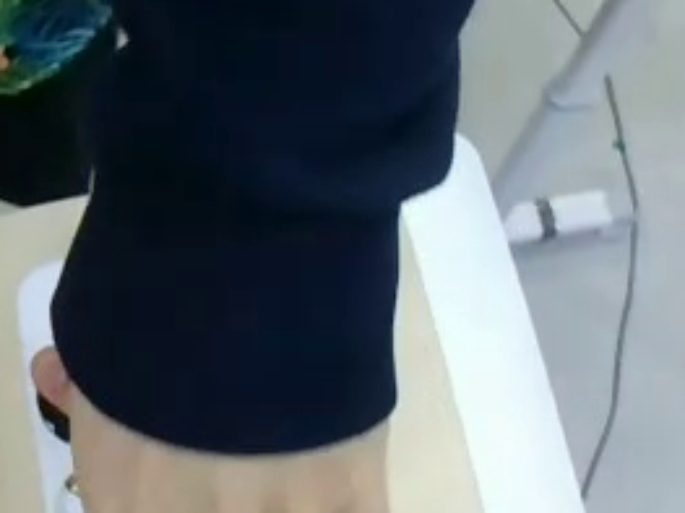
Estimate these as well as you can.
Q1. From this vantage point, how far off is the spot at (x=243, y=178), in millimetres? Leave out the unit.
A1. 197

Q2. What's the depth of the spot at (x=183, y=407) in this frame, in millimetres? Leave out the unit.
A2. 222

Q3. Given the spot at (x=345, y=201) and the spot at (x=40, y=470), return the one farther from the camera.
A3. spot at (x=40, y=470)

Q4. Does the spot at (x=227, y=303) lie farther from the camera than the spot at (x=626, y=87)?
A4. No.

